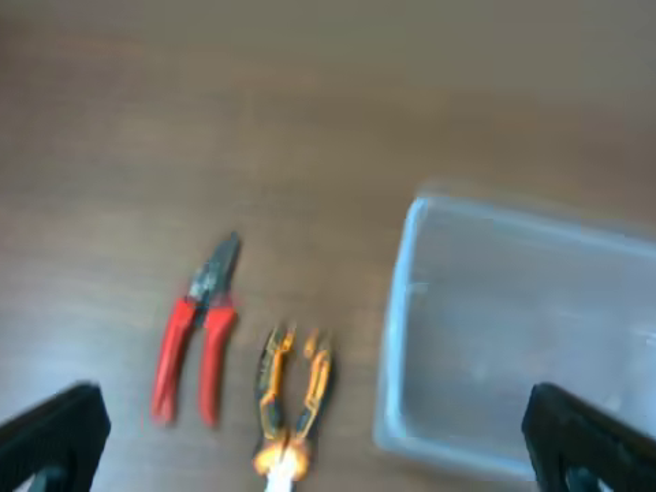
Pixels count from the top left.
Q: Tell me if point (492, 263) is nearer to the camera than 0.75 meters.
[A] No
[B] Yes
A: B
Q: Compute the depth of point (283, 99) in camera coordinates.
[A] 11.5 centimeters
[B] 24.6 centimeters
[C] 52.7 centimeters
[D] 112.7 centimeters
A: C
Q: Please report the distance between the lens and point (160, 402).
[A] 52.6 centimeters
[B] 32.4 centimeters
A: B
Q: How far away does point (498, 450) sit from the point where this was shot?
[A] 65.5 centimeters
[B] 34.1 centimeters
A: B
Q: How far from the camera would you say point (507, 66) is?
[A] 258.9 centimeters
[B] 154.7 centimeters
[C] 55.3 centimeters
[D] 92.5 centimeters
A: C
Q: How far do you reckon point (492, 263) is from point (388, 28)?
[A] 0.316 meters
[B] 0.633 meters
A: A
